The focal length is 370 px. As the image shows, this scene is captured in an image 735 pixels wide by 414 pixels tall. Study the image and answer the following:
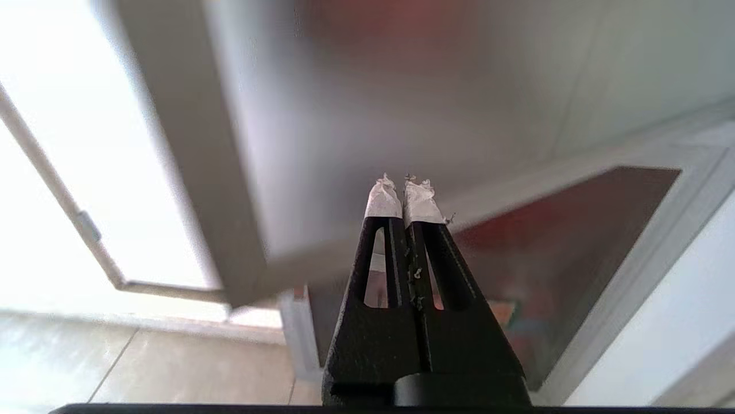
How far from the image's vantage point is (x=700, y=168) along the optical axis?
1.585 ft

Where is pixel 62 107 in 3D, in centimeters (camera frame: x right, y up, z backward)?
(-67.6, 22.3, -81.8)

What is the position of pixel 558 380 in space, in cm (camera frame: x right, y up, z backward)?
(43.5, -39.4, -83.2)

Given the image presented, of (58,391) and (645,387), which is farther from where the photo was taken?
(58,391)

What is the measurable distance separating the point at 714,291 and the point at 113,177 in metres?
1.21

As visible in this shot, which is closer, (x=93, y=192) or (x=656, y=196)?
(x=656, y=196)

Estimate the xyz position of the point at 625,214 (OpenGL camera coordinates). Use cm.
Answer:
(38.3, -1.1, -54.4)

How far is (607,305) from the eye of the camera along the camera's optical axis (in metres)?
0.66

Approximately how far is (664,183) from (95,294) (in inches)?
60.99

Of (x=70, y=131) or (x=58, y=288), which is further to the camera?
(x=58, y=288)

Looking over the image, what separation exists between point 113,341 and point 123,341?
0.109 ft

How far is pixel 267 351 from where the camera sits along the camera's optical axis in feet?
4.12

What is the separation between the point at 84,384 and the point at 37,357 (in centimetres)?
22.3

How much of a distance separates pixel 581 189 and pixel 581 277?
194 mm

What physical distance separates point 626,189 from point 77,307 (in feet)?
5.34

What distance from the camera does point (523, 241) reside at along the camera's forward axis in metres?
0.60

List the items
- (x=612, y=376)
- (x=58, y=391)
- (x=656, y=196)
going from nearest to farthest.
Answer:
(x=656, y=196), (x=612, y=376), (x=58, y=391)

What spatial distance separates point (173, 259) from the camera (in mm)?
1112

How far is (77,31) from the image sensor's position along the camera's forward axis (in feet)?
2.31

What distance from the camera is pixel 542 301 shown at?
0.69 m

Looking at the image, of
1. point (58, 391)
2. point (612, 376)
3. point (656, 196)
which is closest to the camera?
point (656, 196)

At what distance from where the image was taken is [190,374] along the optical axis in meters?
1.18

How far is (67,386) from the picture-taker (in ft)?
3.78
